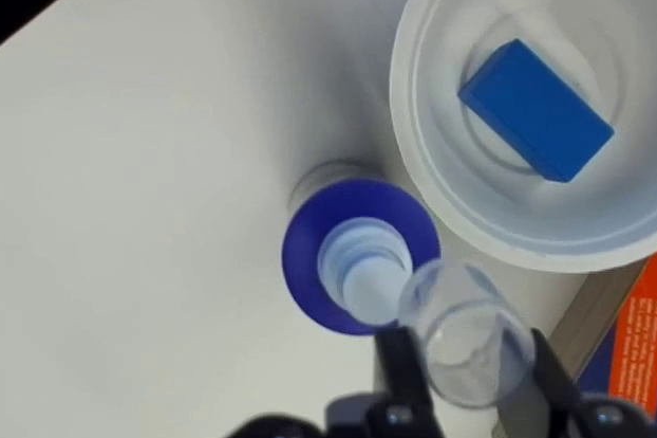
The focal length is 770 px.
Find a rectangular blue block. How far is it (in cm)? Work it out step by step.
Location: (518, 95)
Endpoints: (484, 64), (588, 162)
Size in pixels = √((588 - 484)² + (162 - 64)²) = 143 px
Real size ≈ 6.5 cm
Distance from the camera = focal length · real size / size in pixels = 770 · 6.5 / 143 = 35.0 cm
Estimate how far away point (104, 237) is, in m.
0.394
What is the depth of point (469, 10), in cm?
35.9
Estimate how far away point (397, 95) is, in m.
0.330
